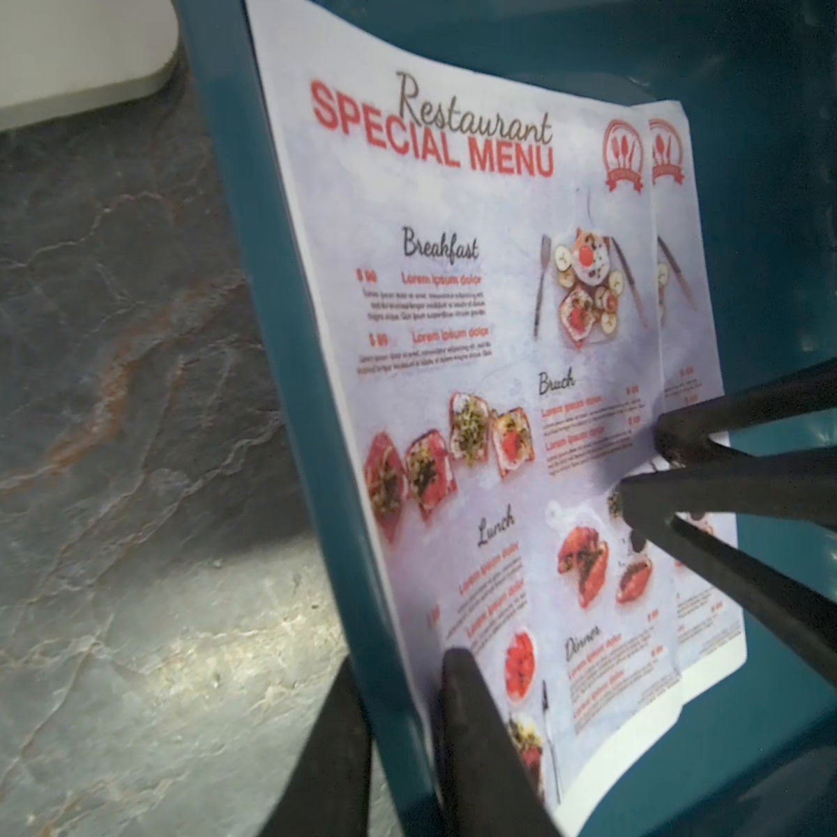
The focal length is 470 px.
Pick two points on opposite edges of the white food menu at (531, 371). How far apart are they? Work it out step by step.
Actual span: about 20.3 cm
Endpoints: (466, 71), (619, 775)
Span in the image = sqrt((619 - 466)^2 + (775 - 71)^2) = 720 px
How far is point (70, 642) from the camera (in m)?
0.131
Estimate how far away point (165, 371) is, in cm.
13.1
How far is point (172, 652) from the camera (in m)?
0.138
